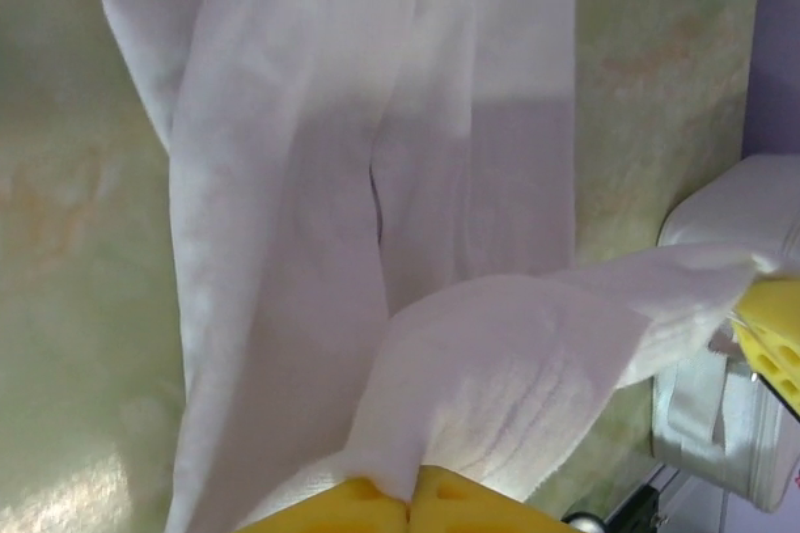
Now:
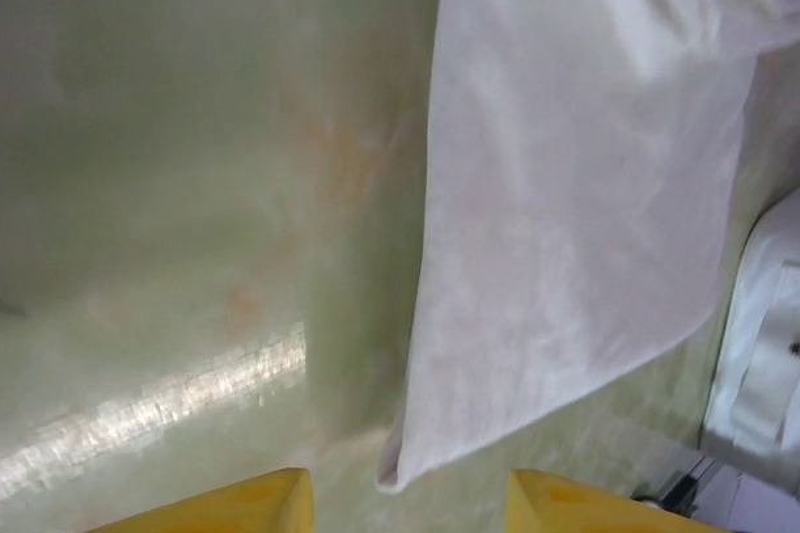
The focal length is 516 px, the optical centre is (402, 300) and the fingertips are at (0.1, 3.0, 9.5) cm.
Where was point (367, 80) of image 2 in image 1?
[46, 137]
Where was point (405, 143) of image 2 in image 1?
[118, 189]
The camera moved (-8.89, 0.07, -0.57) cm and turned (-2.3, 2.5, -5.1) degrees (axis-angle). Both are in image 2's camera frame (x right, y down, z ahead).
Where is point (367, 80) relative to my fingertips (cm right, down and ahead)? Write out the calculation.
In image 1: (46, 137)
Lens distortion: small
Corrected for the turn = (46, 137) rotated by (2.3, -2.5, 5.1) degrees = (24, 75)
Disparity in x = 24 - 367 = -343 px
Pixels from centre = 24 - 402 = -378 px
Depth = (focal length * move right - pixels from centre * move ahead) / disparity = (516 * (-8.89) - (-378) * (-0.57)) / (-343) = (-4587.24 - 215.46) / (-343) = -4802.7 / (-343) = 14.0 cm
Right of the camera = (x - centre x) * depth / focal length = (367 - 402) * 14.0 / 516 = -0.9 cm
Down from the camera = (y - centre y) * depth / focal length = (80 - 300) * 14.0 / 516 = -6.0 cm
Offset = (right, down, depth) - fingertips = (-0.9, -6.0, 14.0) - (0.1, 3.0, 9.5) = (-1.0, -9.0, 4.5) cm
Between the fingers? no
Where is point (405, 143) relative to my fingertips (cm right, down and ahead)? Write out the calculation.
In image 1: (118, 189)
Lens distortion: small
Corrected for the turn = (118, 189) rotated by (2.3, -2.5, 5.1) degrees = (97, 137)
Disparity in x = 97 - 405 = -308 px
Pixels from centre = 97 - 402 = -305 px
Depth = (focal length * move right - pixels from centre * move ahead) / disparity = (516 * (-8.89) - (-305) * (-0.57)) / (-308) = (-4587.24 - 173.85) / (-308) = -4761.09 / (-308) = 15.5 cm
Right of the camera = (x - centre x) * depth / focal length = (405 - 402) * 15.5 / 516 = 0.1 cm
Down from the camera = (y - centre y) * depth / focal length = (143 - 300) * 15.5 / 516 = -4.7 cm
Offset = (right, down, depth) - fingertips = (0.1, -4.7, 15.5) - (0.1, 3.0, 9.5) = (0.0, -7.7, 6.0) cm
Between the fingers? no
